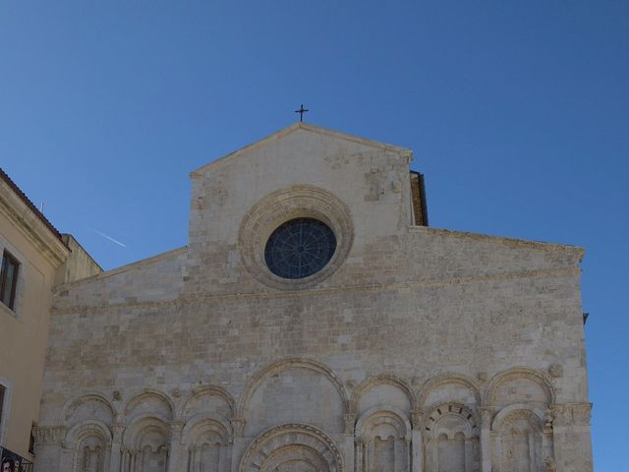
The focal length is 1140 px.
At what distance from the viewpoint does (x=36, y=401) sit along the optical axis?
20219mm

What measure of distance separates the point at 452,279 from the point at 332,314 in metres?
2.13

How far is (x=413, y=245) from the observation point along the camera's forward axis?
65.1 feet

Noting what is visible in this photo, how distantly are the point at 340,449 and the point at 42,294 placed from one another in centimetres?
629

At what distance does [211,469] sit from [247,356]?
1.99 m

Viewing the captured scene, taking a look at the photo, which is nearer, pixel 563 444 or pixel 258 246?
pixel 563 444

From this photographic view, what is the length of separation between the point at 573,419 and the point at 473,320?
2318 millimetres

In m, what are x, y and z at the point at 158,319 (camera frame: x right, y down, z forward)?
(-2.78, 1.48, 20.39)

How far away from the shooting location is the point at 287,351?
19531mm

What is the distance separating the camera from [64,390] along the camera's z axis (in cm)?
2030

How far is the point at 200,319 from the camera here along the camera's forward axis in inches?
794

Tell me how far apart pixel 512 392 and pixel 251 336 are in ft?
15.0

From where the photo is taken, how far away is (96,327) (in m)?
20.6

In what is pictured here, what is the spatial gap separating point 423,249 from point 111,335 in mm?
5769

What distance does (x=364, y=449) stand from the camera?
1862 centimetres

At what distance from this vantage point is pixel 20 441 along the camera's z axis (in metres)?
19.6

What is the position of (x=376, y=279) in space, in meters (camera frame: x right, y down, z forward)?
(1.07, 0.75, 19.69)

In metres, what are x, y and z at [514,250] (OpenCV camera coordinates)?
(3.36, 0.24, 19.23)

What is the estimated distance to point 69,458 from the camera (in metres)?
19.8
